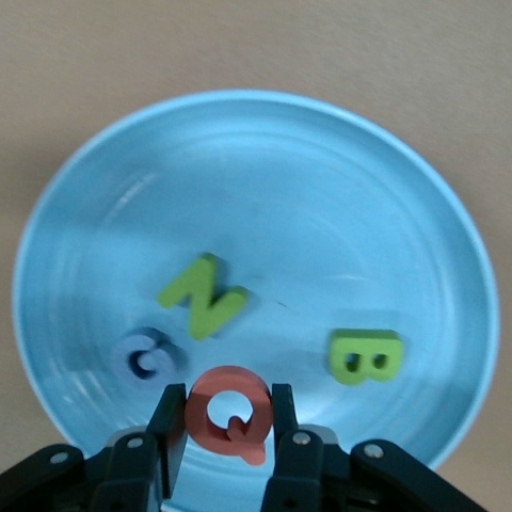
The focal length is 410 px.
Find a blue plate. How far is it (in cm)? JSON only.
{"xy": [324, 218], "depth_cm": 17.0}
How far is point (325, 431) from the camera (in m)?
0.143
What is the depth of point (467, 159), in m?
0.162
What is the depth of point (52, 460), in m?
0.106
